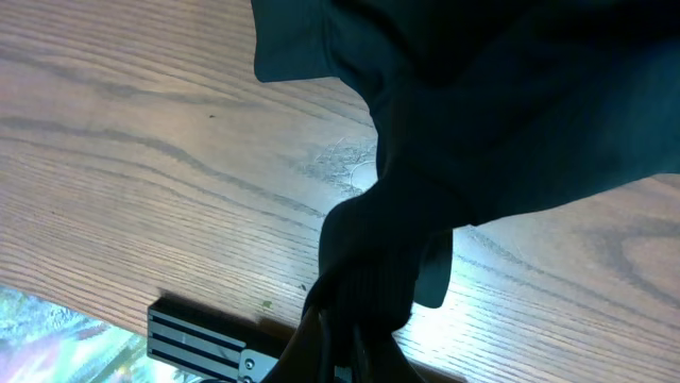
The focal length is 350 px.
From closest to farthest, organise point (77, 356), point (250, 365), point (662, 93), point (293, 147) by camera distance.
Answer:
point (662, 93), point (293, 147), point (250, 365), point (77, 356)

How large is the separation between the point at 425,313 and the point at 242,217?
174mm

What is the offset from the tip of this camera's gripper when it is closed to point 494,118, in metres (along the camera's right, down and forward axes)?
(0.098, -0.080, 0.124)

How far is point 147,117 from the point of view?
29.4 cm

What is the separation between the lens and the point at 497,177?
0.729 feet

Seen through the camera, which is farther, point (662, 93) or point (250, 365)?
point (250, 365)

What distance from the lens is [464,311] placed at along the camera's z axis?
0.903ft

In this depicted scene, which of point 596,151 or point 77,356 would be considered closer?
point 596,151

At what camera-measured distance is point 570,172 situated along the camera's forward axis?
21.2cm

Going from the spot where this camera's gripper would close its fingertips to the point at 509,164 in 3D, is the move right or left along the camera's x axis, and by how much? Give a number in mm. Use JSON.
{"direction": "right", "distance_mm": 108}

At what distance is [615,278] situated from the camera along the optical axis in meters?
0.24

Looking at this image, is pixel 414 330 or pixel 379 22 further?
pixel 414 330

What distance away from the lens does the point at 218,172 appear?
0.961 feet

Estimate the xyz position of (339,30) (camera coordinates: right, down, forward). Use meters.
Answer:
(-0.002, -0.110, 0.235)

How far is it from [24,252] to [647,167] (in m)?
0.56

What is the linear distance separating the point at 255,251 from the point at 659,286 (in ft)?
1.00

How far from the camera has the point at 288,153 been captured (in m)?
0.27

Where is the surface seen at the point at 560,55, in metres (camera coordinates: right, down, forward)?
(0.131, -0.082, 0.206)

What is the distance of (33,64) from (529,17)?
0.40 meters

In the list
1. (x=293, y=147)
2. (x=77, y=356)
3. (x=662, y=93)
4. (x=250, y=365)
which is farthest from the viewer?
(x=77, y=356)

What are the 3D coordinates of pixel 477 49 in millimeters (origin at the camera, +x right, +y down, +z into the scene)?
(86, -91, 219)

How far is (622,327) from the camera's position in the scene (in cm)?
25.0

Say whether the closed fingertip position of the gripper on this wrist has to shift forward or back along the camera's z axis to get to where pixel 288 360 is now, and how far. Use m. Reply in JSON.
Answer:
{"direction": "back", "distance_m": 0.034}

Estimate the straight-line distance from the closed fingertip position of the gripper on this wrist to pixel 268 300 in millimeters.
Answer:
240

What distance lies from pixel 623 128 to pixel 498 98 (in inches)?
2.80

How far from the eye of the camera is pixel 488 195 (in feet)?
0.74

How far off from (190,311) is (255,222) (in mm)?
122
